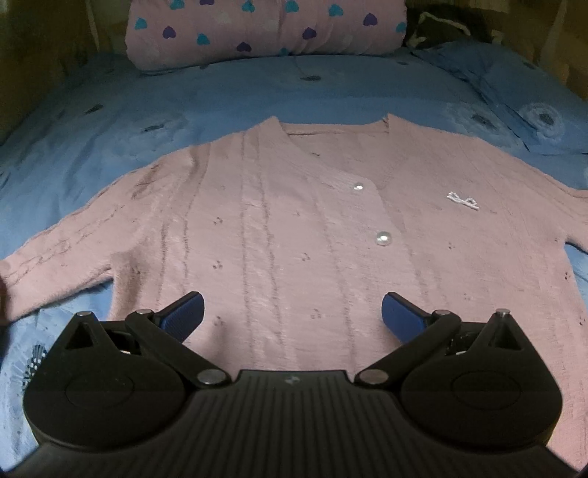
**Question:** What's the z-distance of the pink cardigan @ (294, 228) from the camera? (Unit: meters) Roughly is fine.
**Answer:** 0.24 m.

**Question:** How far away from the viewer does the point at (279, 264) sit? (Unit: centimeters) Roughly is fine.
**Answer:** 21 cm.

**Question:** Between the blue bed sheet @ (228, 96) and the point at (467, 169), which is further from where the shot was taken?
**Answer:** The blue bed sheet @ (228, 96).

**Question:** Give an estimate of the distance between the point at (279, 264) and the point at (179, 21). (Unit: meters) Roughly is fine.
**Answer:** 0.76 m.

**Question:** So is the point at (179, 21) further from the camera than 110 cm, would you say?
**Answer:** No.

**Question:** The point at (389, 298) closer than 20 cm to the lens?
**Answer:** Yes.

